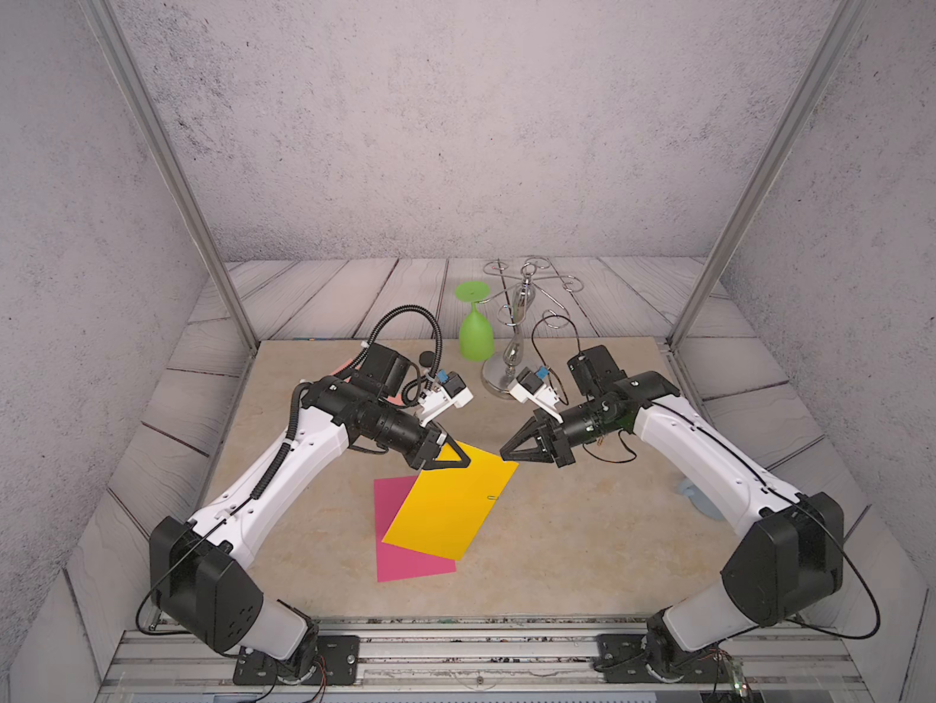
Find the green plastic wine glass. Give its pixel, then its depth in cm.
(476, 344), 101.6 cm
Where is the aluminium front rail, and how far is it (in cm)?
(475, 661), 75.8 cm
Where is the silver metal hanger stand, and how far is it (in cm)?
(535, 275), 92.5 cm
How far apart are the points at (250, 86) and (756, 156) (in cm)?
98.3
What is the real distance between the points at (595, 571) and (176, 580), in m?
0.70
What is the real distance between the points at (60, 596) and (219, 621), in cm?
41.8
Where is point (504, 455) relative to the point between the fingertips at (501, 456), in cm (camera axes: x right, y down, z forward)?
0.4, -0.2, -0.6
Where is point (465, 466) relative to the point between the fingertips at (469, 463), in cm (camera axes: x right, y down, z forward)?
-0.7, 0.3, -0.6
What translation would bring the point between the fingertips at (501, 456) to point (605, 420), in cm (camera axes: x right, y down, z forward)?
13.3, -6.5, -8.7
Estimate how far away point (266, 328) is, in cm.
124.0
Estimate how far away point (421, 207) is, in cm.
98.4
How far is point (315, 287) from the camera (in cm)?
113.6
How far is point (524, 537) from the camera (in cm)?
88.6
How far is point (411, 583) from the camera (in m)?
0.83
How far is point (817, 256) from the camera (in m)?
0.80
